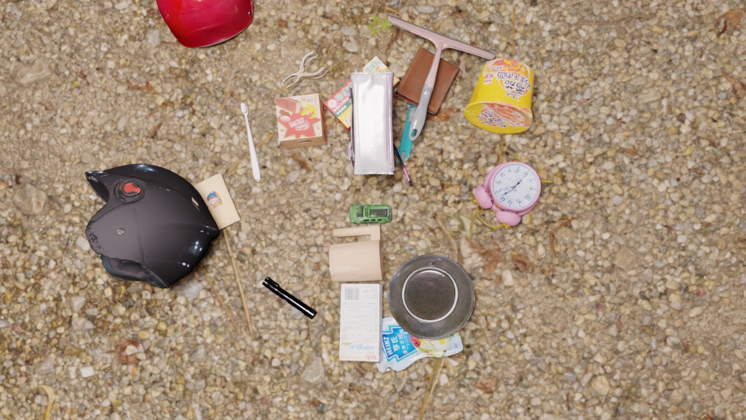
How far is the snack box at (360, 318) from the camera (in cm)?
110.3
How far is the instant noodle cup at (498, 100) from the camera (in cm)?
110.0
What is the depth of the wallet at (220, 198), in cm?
116.4
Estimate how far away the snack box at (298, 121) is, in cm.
114.3
